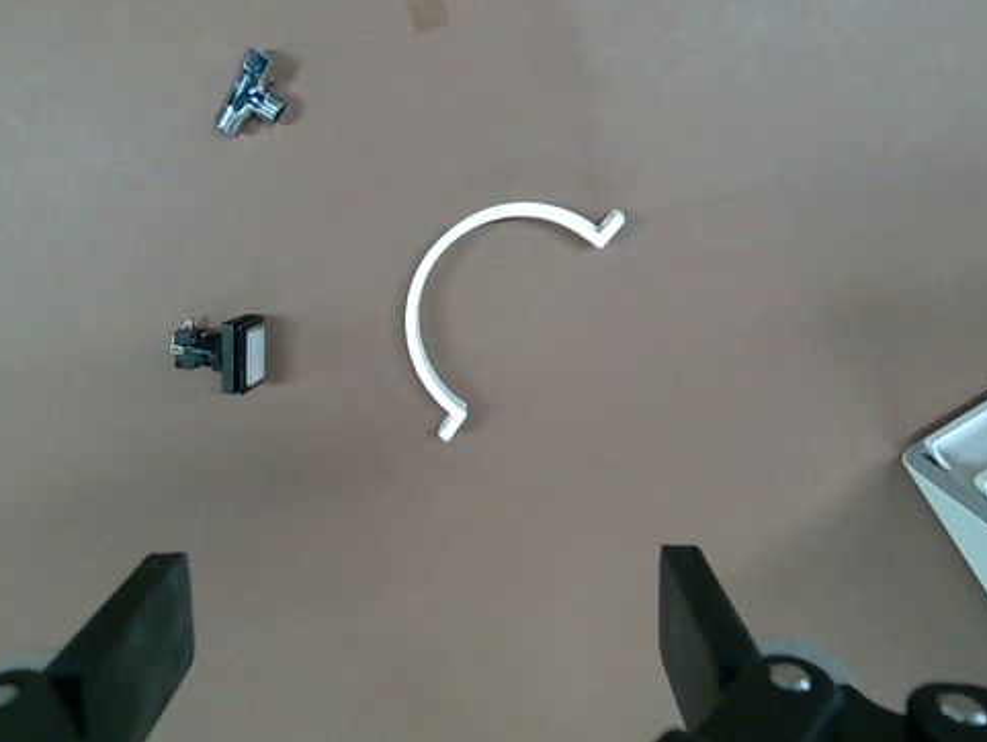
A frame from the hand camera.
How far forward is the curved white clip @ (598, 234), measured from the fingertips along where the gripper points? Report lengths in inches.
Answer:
Around 14.9 in to go.
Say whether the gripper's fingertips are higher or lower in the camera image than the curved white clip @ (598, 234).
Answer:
The gripper's fingertips are lower in the camera image.
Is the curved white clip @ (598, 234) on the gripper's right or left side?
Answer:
I'd say right.
